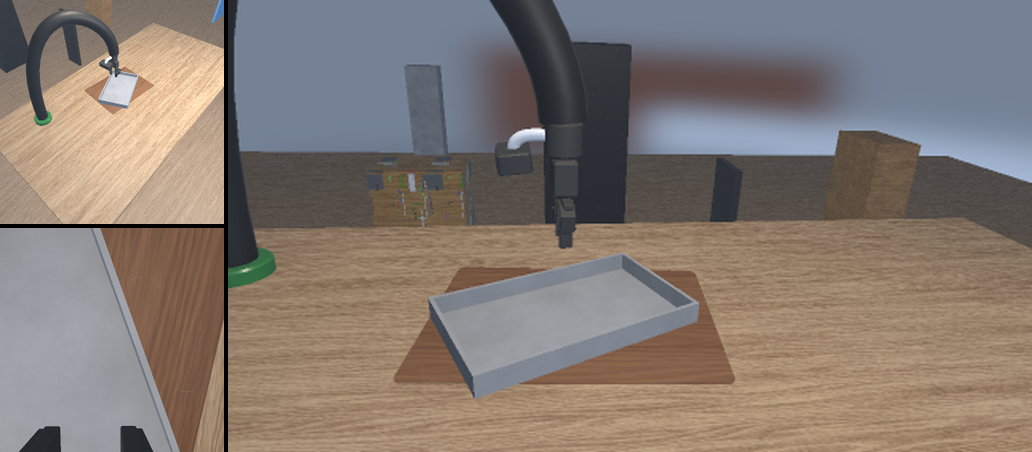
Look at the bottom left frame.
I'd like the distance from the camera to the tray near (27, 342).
about 6.7 inches
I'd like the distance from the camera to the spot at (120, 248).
about 6.6 inches
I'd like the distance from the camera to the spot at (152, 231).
about 6.6 inches
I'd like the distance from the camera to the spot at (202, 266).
about 6.7 inches
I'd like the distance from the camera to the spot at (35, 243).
about 6.4 inches
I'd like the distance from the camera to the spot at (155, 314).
about 6.8 inches
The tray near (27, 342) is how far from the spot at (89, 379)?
about 2.4 inches
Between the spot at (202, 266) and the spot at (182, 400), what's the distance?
about 4.6 inches
